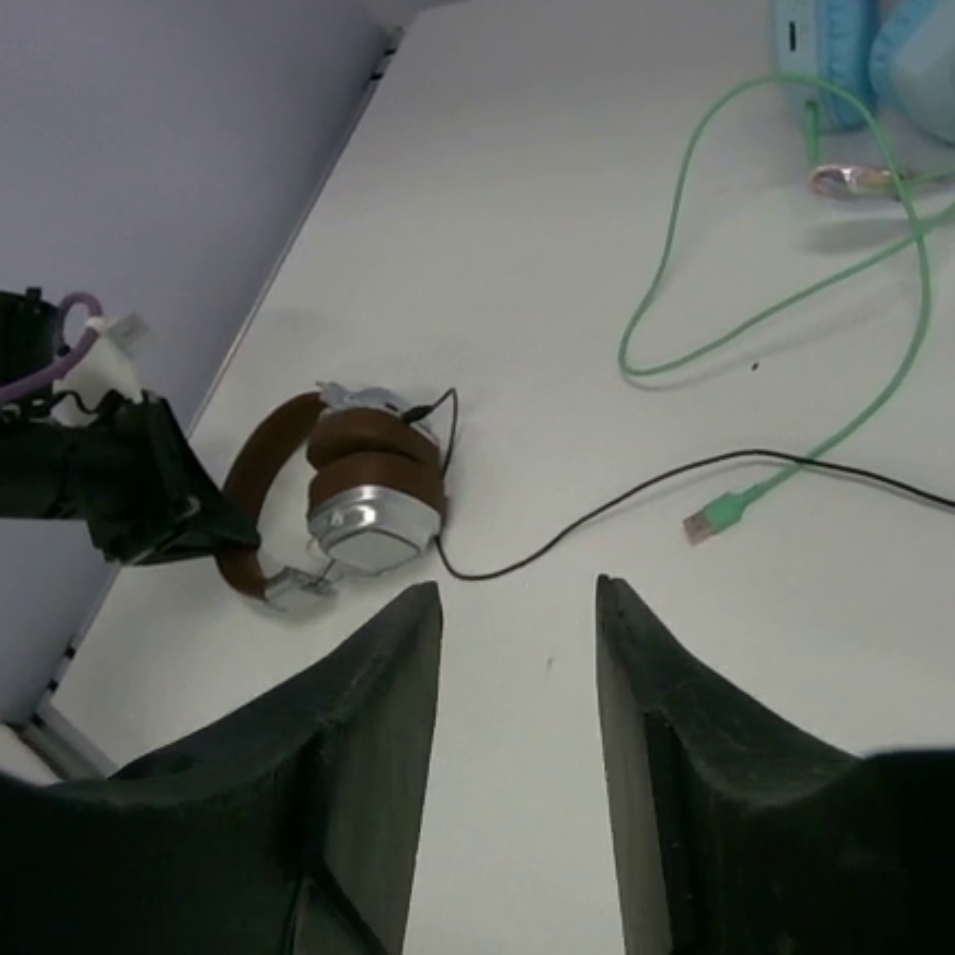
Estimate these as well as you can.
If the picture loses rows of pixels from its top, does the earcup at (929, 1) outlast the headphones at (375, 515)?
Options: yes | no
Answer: no
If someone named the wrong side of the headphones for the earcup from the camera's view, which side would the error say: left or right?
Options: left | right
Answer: left
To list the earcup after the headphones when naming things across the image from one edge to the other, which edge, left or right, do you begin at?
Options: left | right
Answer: left
